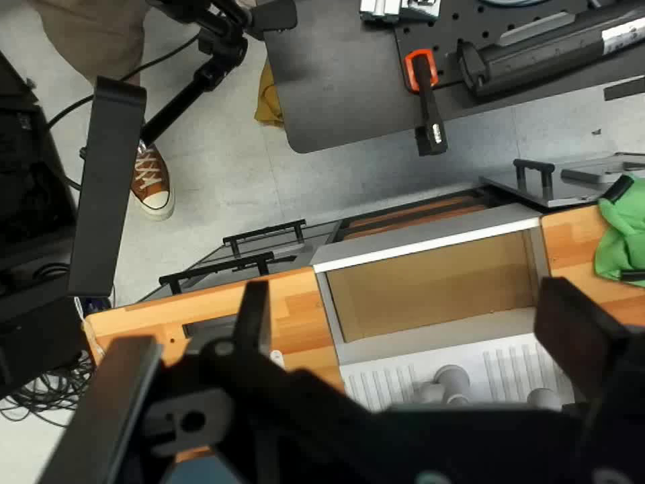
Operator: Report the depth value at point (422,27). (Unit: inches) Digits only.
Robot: 20.8
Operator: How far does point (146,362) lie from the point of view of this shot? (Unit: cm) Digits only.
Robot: 10.5
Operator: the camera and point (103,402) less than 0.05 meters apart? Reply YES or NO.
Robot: NO
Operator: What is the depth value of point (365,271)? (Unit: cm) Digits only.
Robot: 81.8
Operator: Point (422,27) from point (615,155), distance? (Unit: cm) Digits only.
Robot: 86.1
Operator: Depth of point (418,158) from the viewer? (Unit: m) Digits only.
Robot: 1.258
